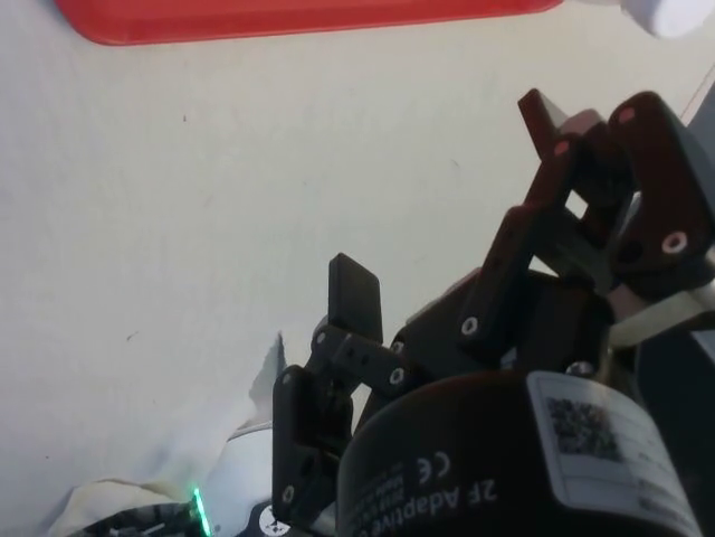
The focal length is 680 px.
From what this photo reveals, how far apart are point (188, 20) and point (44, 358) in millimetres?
348

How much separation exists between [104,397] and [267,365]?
17.2 centimetres

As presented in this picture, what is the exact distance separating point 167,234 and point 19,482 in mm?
395

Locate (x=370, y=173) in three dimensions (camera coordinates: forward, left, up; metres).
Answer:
(0.589, -0.010, 0.092)

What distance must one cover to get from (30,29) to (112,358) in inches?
13.51

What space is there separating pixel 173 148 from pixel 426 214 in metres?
0.266

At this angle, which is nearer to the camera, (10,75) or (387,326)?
(10,75)

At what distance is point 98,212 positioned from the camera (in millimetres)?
506

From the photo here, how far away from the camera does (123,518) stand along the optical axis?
0.897 meters

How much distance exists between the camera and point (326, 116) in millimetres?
521

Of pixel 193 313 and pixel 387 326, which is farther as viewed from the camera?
pixel 387 326

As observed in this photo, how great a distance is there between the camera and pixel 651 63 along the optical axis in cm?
61.8

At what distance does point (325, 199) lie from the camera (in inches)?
23.33

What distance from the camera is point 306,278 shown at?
2.198 feet

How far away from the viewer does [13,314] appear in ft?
1.820

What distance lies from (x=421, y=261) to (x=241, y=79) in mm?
318

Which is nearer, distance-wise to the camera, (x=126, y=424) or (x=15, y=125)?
(x=15, y=125)

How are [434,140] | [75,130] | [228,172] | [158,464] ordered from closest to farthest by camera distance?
1. [75,130]
2. [228,172]
3. [434,140]
4. [158,464]

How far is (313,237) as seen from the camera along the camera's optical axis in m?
0.626

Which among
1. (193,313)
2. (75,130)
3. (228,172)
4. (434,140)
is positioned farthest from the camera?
(193,313)

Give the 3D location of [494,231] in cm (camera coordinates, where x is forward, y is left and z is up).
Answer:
(73.4, -14.6, 5.3)

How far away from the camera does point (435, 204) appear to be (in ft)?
2.153

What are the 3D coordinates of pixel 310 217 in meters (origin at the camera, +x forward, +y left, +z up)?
(0.603, 0.044, 0.056)
